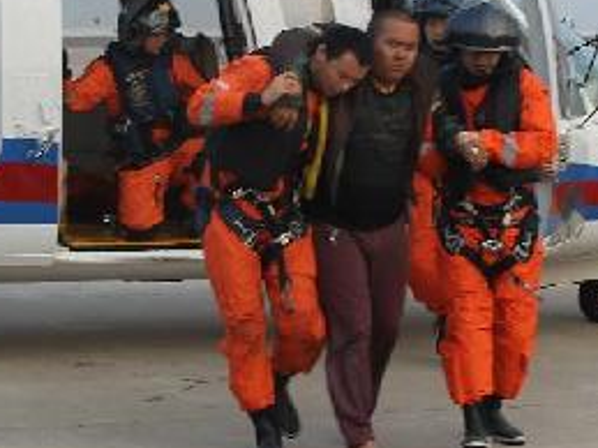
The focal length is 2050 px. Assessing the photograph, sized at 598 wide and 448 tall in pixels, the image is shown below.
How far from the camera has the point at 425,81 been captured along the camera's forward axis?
6.99 m

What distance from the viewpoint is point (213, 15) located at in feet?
32.5

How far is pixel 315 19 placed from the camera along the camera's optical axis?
941 centimetres

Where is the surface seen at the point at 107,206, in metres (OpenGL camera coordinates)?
(-0.94, 0.08, -10.07)

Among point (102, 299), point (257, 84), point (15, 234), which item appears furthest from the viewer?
point (102, 299)

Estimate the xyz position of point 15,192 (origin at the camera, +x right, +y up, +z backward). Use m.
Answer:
(-1.22, 0.13, -8.76)

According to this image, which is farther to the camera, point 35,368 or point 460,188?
point 35,368

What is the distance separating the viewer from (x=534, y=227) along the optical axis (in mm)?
7292

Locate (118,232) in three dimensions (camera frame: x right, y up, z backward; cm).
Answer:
(-83, -4, -950)

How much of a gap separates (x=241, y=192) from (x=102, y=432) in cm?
123

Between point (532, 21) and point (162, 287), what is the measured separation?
3.13 m

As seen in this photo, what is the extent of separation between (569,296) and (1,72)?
3962mm

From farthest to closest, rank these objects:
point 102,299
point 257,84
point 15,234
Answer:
point 102,299, point 15,234, point 257,84

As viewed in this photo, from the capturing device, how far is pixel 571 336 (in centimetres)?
1006

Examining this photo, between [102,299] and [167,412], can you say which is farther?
[102,299]

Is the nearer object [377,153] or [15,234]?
[377,153]

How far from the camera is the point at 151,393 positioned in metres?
8.39

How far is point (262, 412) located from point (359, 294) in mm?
519

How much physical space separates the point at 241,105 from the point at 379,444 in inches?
57.9

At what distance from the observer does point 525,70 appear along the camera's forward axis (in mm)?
7336

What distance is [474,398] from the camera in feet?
23.3

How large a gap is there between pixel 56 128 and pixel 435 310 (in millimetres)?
1805

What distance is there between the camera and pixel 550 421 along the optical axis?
25.8 ft
